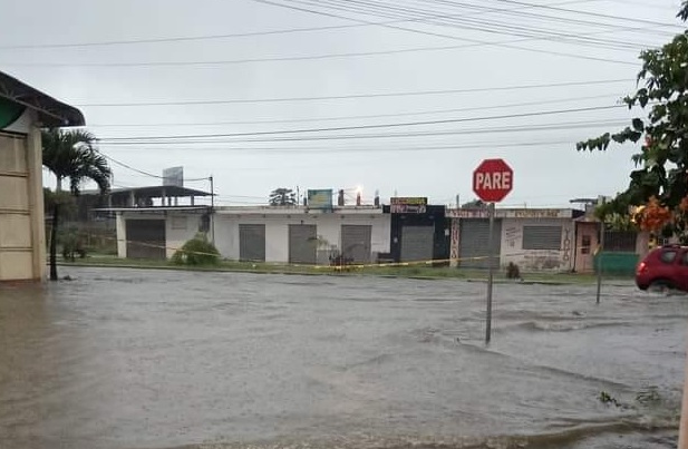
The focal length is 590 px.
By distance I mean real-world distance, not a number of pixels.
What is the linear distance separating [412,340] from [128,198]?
44.8 meters

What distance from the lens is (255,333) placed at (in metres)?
9.15

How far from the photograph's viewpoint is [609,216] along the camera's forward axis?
4.43 m

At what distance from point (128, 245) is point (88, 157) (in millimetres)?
21868

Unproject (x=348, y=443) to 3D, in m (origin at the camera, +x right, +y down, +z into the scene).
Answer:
(0.03, 1.69, 4.47)

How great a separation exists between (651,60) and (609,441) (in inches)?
117

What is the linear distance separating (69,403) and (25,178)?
40.4ft

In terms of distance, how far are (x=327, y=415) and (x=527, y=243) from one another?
29.6 metres

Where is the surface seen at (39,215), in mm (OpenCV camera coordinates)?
(-8194, -237, 15713)

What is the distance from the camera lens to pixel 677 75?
12.1 ft

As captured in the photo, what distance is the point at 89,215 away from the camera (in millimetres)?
51653

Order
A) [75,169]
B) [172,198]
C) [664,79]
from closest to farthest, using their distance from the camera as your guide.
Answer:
[664,79]
[75,169]
[172,198]

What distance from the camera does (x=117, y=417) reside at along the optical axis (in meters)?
4.93

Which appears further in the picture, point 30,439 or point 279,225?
point 279,225

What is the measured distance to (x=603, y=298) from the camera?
16.7 m

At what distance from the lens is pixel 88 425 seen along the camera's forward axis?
4723 millimetres

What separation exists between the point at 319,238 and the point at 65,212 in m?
14.8

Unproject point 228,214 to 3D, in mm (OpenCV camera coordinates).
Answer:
(-7546, -645, 38087)

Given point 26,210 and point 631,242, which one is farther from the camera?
point 631,242

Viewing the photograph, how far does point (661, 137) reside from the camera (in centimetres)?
378

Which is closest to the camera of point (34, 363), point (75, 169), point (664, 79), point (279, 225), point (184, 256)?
point (664, 79)

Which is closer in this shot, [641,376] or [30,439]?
[30,439]

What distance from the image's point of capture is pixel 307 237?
36.4 metres
